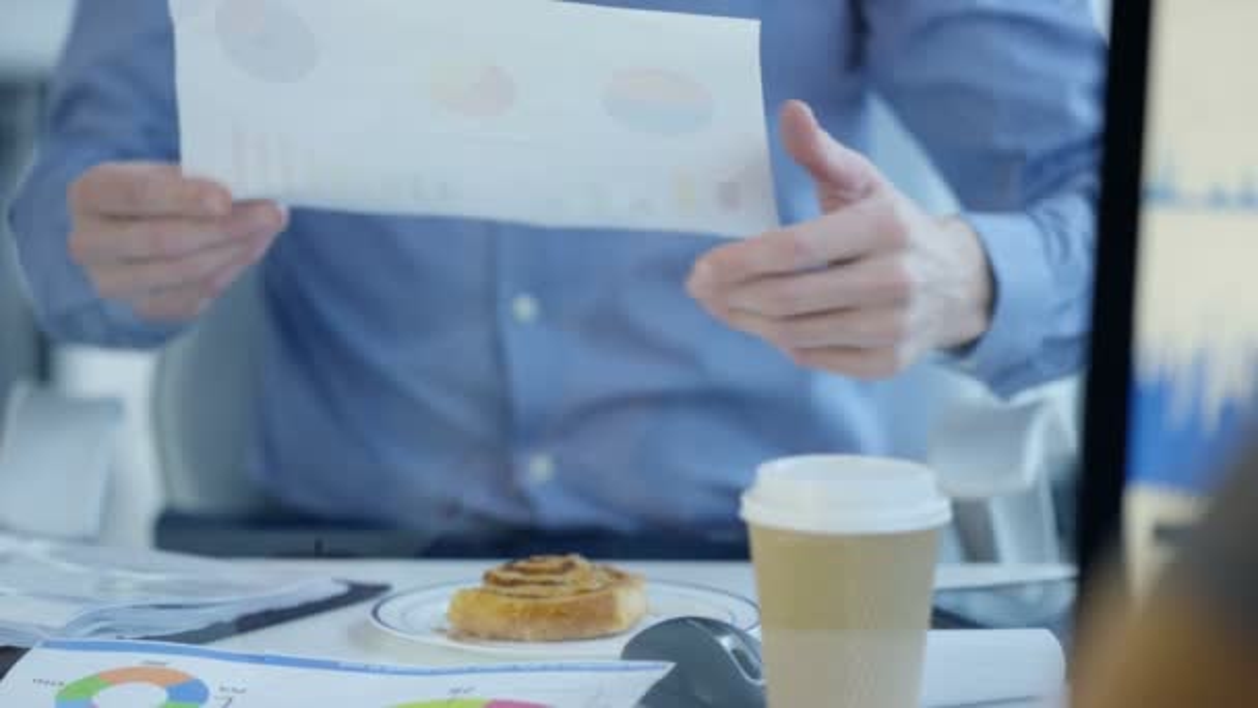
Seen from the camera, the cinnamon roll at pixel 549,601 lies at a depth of 1.2 m.
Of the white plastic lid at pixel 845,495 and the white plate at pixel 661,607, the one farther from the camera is the white plate.
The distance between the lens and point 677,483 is 1.6 m.
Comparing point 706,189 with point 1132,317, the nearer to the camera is point 1132,317.
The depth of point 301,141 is 1.2 m.
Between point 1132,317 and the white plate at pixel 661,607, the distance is 0.4 m.
